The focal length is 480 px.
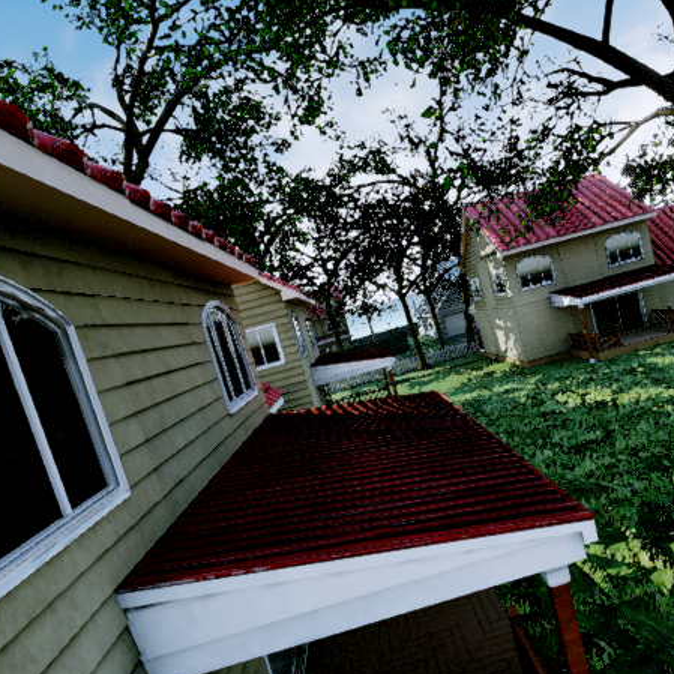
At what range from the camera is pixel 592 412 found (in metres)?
14.7

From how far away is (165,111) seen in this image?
3279 centimetres

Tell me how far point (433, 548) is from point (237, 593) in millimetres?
1338

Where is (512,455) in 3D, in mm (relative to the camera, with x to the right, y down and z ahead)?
(1780, 1206, 4604)

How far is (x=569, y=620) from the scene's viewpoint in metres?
3.20

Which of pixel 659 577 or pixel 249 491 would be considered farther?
pixel 659 577

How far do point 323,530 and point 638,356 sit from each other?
21.7 m

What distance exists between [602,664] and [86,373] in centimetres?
654

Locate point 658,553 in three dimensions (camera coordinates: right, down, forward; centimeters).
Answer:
(510, 344, 688)

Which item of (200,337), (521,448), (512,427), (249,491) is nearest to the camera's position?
(249,491)

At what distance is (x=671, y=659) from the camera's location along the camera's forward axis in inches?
201

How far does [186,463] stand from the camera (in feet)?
16.0

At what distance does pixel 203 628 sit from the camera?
126 inches

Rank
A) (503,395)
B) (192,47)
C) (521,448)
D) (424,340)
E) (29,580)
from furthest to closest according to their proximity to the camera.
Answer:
(424,340), (503,395), (521,448), (192,47), (29,580)

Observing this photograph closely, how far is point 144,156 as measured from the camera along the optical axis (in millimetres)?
33349

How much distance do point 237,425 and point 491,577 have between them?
178 inches

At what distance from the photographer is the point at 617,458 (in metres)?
10.9

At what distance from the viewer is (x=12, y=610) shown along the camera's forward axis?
7.92 ft

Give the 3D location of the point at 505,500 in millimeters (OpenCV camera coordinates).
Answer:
(1336, 1302, 3592)

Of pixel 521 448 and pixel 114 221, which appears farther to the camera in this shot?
pixel 521 448

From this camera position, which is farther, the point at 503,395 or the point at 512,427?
the point at 503,395

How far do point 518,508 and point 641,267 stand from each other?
2631 centimetres

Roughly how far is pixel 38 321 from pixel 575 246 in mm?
26085
